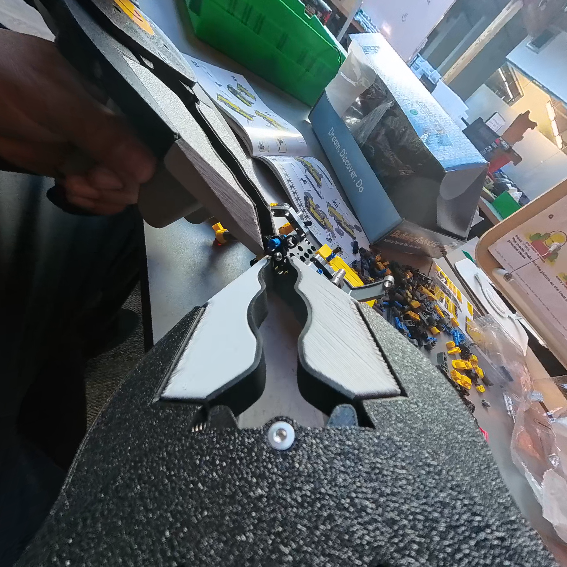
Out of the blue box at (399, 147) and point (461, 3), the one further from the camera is point (461, 3).
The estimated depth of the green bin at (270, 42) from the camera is 41.1 cm.
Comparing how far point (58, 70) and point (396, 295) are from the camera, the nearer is point (58, 70).
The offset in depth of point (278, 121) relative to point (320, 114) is -8.2 cm.
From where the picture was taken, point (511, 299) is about 42.3 cm away.
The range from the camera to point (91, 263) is 21.8 cm.
